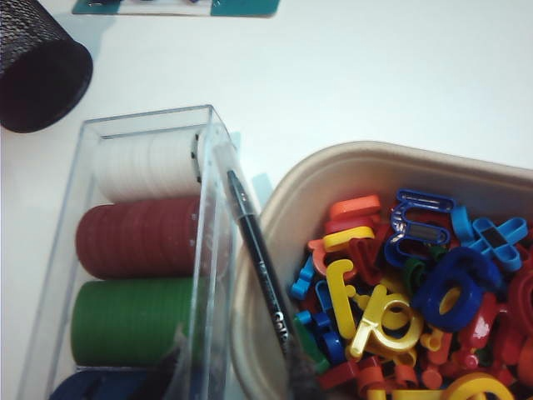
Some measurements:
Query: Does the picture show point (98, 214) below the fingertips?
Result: no
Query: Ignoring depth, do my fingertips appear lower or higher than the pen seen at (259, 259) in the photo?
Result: lower
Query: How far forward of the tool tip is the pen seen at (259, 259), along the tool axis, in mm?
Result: 45 mm
